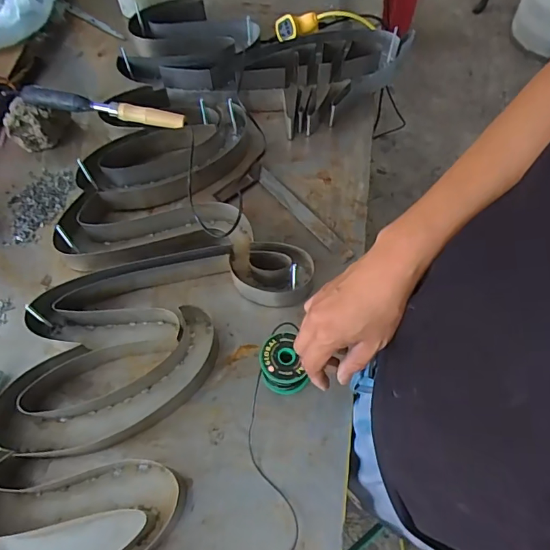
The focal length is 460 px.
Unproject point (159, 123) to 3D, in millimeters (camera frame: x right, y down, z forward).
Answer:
(-211, -278, 849)

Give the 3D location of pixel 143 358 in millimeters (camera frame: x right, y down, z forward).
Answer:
(-200, 127, 699)

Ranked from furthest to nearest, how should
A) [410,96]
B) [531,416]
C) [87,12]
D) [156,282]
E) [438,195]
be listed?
[410,96]
[87,12]
[156,282]
[438,195]
[531,416]

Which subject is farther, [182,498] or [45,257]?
[45,257]

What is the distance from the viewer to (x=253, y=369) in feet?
2.252

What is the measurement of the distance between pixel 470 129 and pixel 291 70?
1219mm

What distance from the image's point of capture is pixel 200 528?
590mm

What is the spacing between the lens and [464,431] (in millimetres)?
342

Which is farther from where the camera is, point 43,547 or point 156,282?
point 156,282

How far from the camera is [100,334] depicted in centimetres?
71.5

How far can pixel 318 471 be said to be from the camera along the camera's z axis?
61.3 cm

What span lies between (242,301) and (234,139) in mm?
337

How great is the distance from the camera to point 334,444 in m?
0.628

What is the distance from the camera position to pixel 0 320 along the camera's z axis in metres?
0.729

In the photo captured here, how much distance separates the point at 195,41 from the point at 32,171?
0.408 meters

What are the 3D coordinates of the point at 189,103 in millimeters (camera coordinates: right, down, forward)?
(-165, -333, 898)

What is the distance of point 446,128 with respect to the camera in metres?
1.911

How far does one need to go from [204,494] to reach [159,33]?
876 mm

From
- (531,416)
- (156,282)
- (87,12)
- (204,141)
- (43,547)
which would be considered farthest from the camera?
(87,12)

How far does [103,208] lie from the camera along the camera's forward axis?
2.594 ft

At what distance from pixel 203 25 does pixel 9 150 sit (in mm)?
464

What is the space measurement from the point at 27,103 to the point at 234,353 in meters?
0.604
